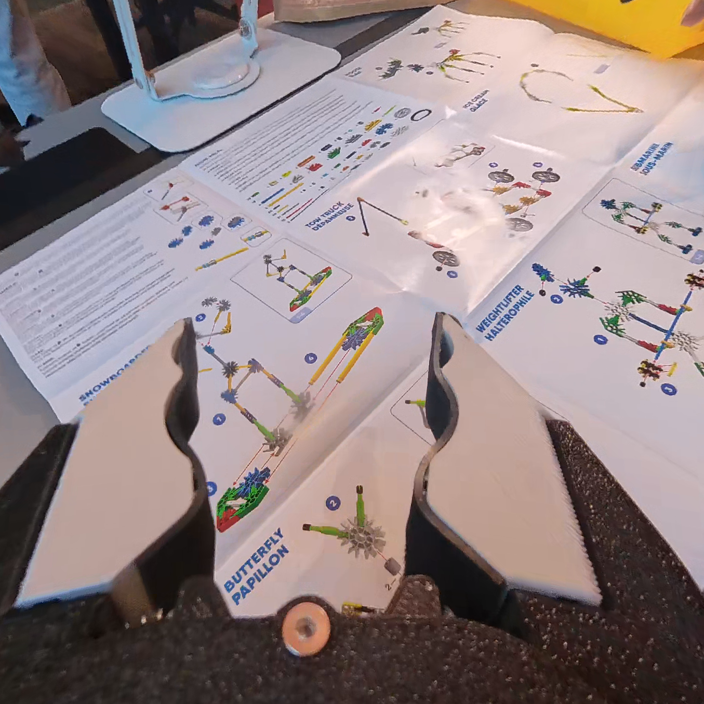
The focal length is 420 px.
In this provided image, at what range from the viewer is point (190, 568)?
0.068m

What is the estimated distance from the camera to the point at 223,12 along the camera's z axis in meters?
2.227

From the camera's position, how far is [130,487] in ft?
0.235

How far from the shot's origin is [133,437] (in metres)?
0.082

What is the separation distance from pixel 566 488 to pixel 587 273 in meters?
0.226

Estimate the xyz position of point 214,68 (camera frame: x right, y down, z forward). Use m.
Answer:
(-0.147, -0.299, 0.442)

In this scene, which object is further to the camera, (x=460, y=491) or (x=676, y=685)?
(x=460, y=491)

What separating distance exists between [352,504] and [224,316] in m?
0.142

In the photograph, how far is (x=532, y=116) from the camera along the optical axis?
1.204 ft

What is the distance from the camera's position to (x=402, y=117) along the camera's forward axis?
1.238 ft

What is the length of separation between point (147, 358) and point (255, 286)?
0.574 feet

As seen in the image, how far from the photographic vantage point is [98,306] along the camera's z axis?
0.273m

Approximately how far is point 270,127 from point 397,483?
34.3 cm

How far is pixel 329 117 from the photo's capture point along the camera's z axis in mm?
390

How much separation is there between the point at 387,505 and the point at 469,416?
0.114m

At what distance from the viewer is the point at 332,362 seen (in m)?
0.239

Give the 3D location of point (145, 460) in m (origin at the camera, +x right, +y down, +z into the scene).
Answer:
(-0.040, 0.021, 0.077)

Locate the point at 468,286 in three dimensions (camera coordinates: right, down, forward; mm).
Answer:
(71, -40, 266)

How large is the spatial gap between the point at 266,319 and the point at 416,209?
138 millimetres
